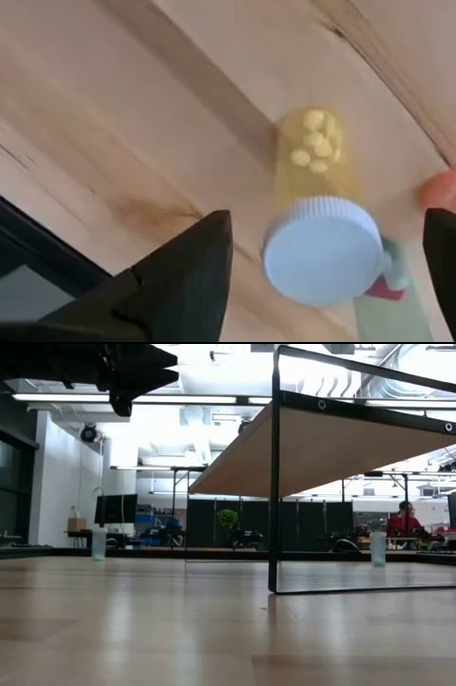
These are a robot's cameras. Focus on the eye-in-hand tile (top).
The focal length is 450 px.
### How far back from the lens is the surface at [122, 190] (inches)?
7 inches

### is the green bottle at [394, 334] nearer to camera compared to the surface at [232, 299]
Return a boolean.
true

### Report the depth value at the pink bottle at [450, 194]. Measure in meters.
0.15 meters

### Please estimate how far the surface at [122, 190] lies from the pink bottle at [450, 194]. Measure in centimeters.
12 centimeters

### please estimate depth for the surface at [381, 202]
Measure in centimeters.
16 centimeters

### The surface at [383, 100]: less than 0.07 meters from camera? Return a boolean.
false

